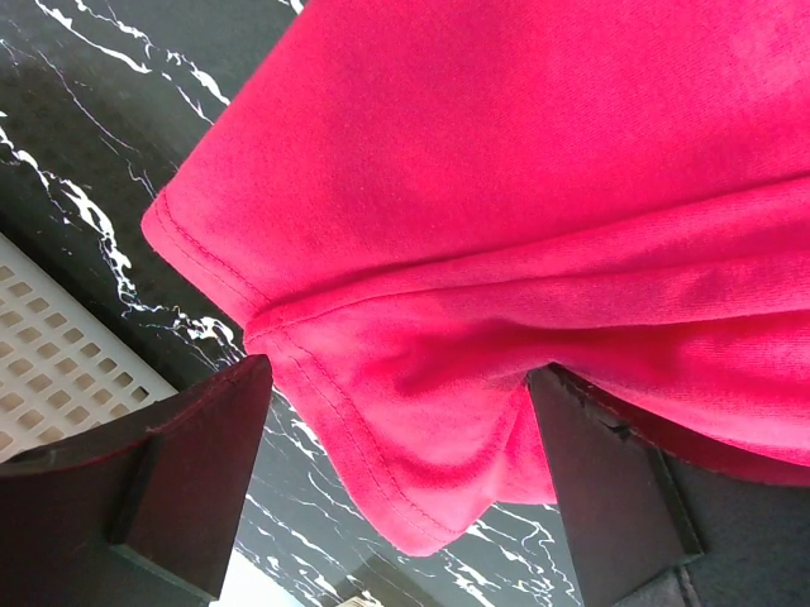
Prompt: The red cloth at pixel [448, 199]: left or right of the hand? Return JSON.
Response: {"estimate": "right"}

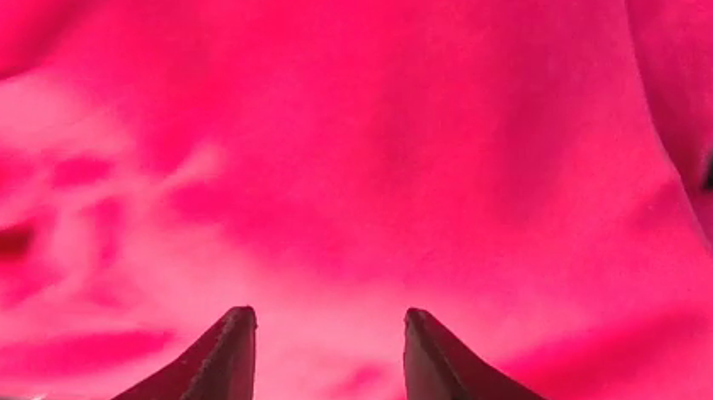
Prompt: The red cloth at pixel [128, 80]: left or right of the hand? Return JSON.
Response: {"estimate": "left"}

